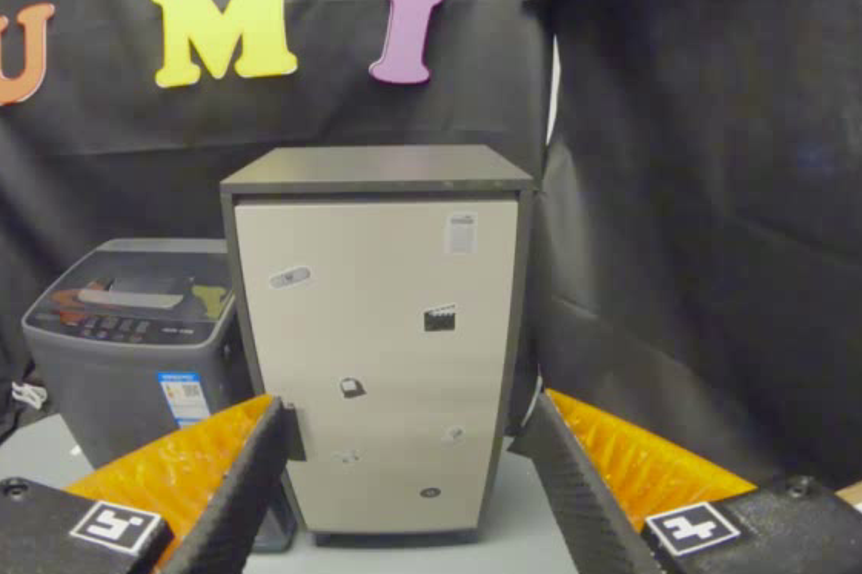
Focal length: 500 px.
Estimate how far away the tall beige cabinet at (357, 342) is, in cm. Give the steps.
Physical size ≈ 38.3 cm
Endpoints: (243, 342), (521, 342)
Size in pixels = 521 − 243 = 278 px
Distance from the camera = focal length × physical size ÷ size in pixels = 500 × 38.3 ÷ 278 = 68.9 cm
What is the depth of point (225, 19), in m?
1.038
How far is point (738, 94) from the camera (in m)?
0.539
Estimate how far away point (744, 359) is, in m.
0.590
